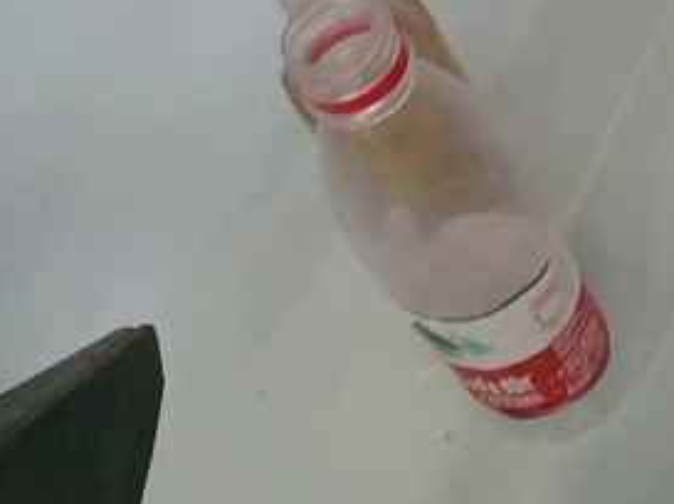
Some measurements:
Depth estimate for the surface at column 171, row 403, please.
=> The camera sees the surface at column 171, row 403 at a depth of 19.8 inches.
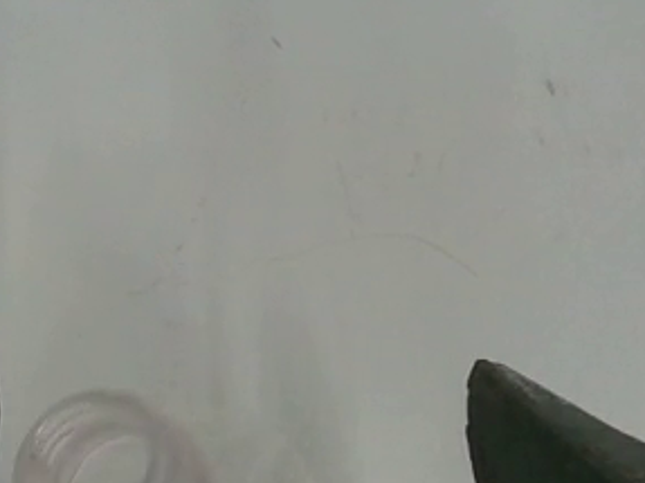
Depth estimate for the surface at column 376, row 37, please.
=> The camera sees the surface at column 376, row 37 at a depth of 17.5 inches.
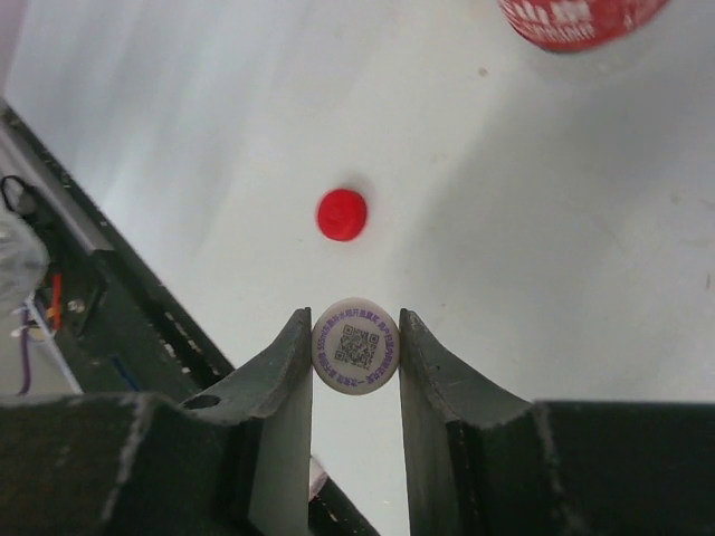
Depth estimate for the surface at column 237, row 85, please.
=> The camera sees the surface at column 237, row 85 at a depth of 12.9 inches.
